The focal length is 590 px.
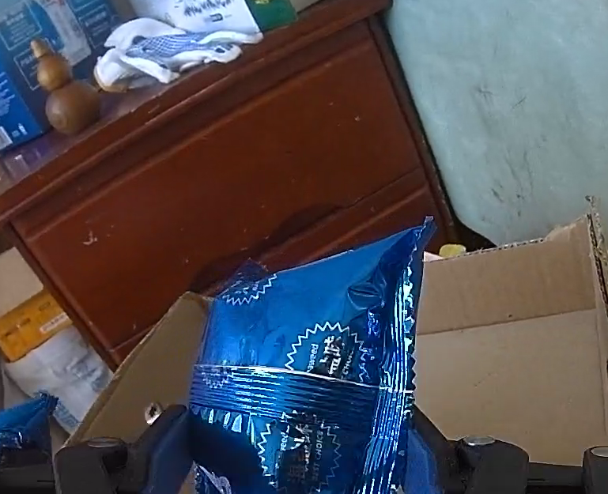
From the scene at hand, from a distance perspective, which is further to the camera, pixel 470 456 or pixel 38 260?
pixel 38 260

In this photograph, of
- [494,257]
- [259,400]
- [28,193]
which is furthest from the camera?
[28,193]

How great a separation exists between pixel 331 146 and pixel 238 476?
54.4cm

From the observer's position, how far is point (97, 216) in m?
0.572

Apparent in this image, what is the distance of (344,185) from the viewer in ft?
2.158

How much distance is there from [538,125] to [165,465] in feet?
1.444

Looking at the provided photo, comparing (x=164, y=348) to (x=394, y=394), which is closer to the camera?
(x=394, y=394)

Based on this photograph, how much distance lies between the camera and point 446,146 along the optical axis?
25.47 inches

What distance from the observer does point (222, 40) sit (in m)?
0.545

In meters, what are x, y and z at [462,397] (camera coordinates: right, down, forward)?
(0.091, 0.086, 0.323)

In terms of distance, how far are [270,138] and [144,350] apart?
30.0 centimetres

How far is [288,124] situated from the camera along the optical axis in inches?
23.87

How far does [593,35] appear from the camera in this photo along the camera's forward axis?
1.135ft

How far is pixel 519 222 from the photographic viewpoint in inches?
22.54

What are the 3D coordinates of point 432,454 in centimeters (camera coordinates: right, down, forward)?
(2.3, 3.7, 10.0)

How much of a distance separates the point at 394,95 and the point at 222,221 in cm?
23.4

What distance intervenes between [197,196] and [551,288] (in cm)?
38.3

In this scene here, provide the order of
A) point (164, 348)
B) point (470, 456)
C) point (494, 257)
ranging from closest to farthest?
point (470, 456) → point (494, 257) → point (164, 348)

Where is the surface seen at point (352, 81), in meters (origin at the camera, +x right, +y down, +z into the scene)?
(0.051, -0.176, 0.612)

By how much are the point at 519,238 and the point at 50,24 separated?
0.622 meters

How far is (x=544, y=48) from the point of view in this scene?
0.394 metres

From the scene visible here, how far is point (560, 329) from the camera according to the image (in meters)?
0.325
